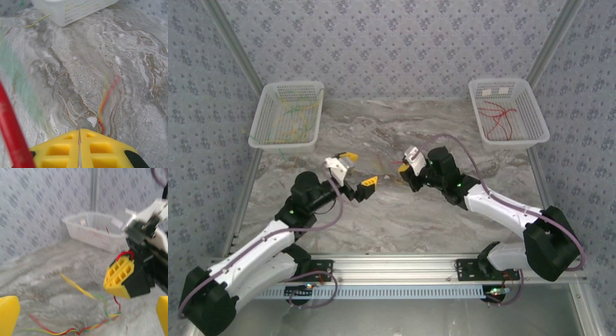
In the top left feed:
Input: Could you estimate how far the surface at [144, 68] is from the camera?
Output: 34 centimeters.
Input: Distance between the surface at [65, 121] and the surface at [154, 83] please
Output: 22 centimeters.
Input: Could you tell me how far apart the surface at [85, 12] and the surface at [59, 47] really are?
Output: 17 centimeters.
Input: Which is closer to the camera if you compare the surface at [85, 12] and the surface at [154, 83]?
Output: The surface at [154, 83].
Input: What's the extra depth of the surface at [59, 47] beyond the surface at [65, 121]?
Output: 13 centimeters.
